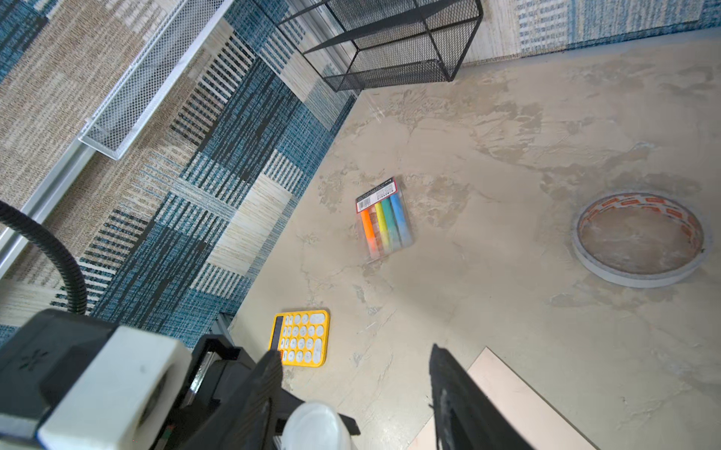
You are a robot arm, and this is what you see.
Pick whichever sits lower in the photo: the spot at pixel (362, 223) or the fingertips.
The fingertips.
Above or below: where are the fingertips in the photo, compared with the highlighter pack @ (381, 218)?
Below.
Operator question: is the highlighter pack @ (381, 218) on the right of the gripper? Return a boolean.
True
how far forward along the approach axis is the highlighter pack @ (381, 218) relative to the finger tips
34.9 centimeters.
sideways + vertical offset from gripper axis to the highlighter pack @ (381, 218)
Right by 5.0 centimeters and down by 11.3 centimeters.
